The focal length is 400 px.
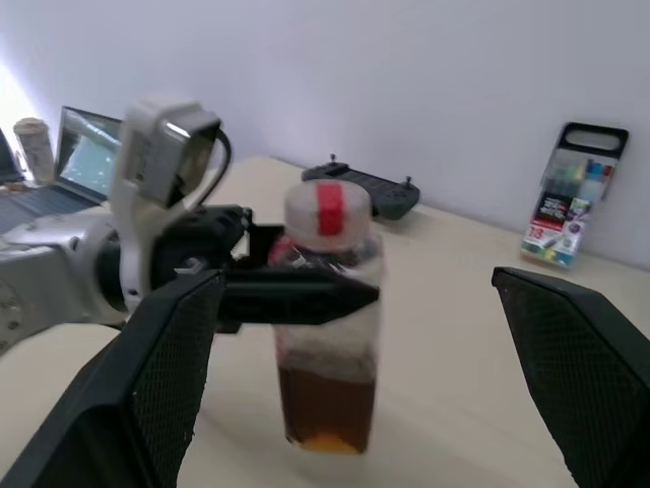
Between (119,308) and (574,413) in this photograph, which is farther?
(119,308)

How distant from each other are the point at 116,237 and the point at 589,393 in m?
0.229

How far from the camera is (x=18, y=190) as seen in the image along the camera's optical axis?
1.132 metres

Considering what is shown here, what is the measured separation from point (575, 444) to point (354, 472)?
274 millimetres

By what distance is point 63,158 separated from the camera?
125.6cm

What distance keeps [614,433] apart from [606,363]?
11 mm

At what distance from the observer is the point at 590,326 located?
0.068m

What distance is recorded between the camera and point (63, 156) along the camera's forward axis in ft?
4.126

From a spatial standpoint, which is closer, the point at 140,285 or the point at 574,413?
the point at 574,413

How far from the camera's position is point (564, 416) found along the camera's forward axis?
75mm

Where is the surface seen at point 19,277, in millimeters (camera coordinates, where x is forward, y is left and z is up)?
(206, 158, -18)

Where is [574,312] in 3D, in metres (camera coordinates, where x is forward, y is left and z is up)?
(0.073, -0.046, -0.013)

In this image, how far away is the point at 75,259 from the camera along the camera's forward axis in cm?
21.4

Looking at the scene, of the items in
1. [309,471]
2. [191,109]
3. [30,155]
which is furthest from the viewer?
[30,155]

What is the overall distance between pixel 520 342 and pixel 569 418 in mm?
21

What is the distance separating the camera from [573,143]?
583 millimetres

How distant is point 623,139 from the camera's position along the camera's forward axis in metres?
0.547

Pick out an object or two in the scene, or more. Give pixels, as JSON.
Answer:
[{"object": "bottle", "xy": [327, 325]}]
